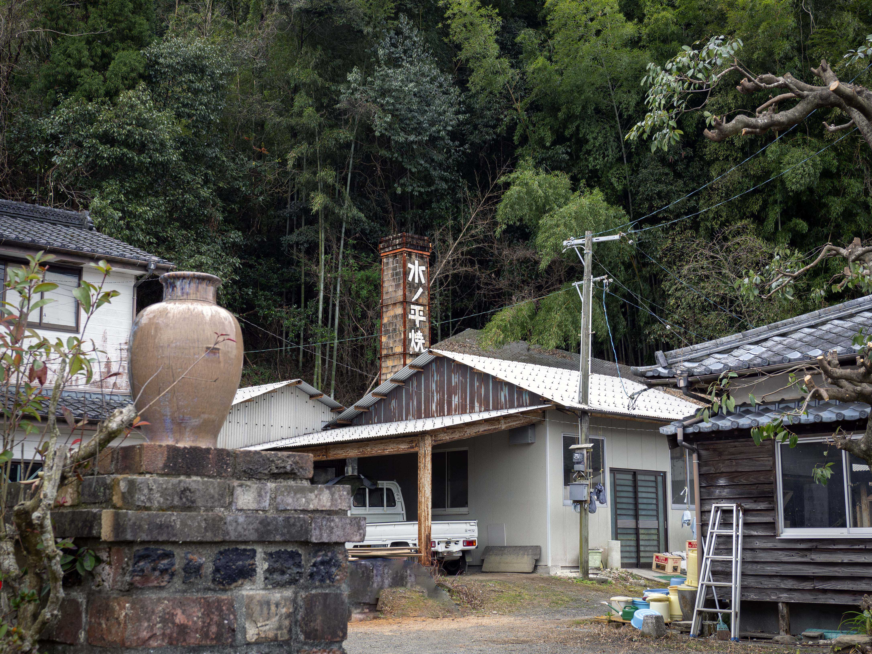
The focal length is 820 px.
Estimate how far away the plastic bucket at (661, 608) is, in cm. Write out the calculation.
Endpoints: (665, 594), (665, 622)
Physical span: about 34.5 cm
Apparent span = 622 - 594 = 28 px
Depth = focal length * physical span / apparent span = 820 * 34.5 / 28 = 1010.4 cm
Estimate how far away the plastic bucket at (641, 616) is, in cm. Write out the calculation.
Endpoints: (633, 627), (656, 611)
Physical span: about 32.0 cm
Apparent span = sqrt((656 - 633)^2 + (627 - 611)^2) = 28 px
Depth = focal length * physical span / apparent span = 820 * 32.0 / 28 = 937.1 cm
